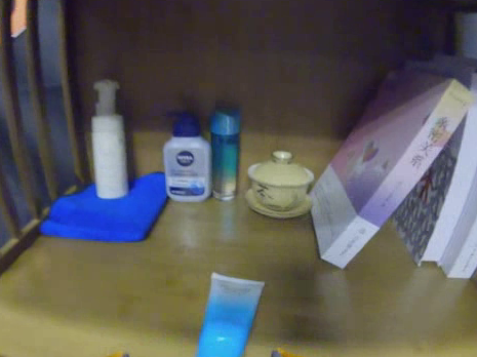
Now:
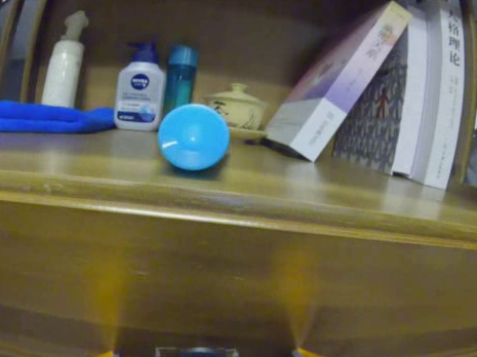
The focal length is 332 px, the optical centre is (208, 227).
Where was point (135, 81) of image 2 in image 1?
[181, 158]
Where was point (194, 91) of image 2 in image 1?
[240, 155]
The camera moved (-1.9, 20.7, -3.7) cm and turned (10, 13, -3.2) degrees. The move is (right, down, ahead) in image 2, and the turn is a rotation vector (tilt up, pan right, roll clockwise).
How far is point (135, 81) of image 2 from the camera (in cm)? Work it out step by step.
Same point in image 1: (181, 158)
Lens distortion: too large to triangulate
Estimated depth: about 43.8 cm
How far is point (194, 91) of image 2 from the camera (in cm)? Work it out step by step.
Same point in image 1: (240, 155)
Lens distortion: too large to triangulate
Estimated depth: about 48.9 cm
